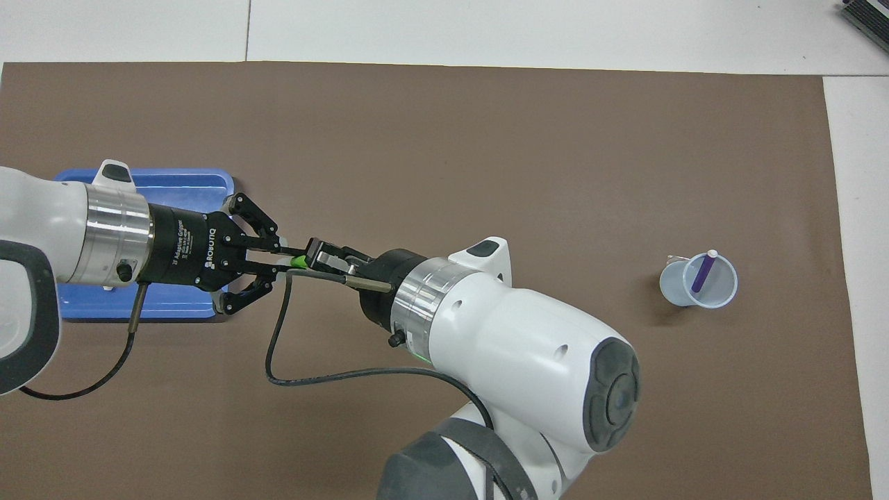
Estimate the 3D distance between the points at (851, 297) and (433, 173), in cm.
80.9
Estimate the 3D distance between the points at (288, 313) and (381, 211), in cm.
25.3
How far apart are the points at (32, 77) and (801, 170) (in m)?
1.501
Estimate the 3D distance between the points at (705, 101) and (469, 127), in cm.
46.6
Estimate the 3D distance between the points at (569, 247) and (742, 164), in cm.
37.8
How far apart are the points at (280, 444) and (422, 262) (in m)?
0.590
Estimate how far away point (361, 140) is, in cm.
91.6
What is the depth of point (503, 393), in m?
0.311
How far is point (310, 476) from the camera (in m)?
0.819
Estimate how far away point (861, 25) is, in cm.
94.9
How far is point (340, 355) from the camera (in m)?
0.851
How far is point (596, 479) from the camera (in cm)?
82.5
